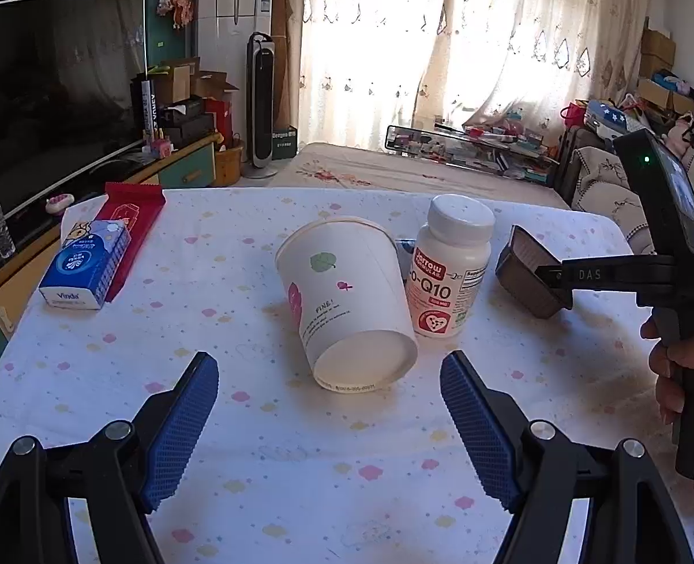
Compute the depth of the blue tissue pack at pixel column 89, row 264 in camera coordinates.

Roughly 20.2 cm.

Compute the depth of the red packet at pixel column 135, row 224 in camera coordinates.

Roughly 26.7 cm.

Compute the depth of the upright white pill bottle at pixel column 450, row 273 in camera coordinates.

Roughly 19.3 cm.

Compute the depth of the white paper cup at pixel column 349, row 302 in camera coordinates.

Roughly 16.7 cm.

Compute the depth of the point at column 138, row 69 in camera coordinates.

Roughly 135.5 cm.

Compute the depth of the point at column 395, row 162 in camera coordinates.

Roughly 216.6 cm.

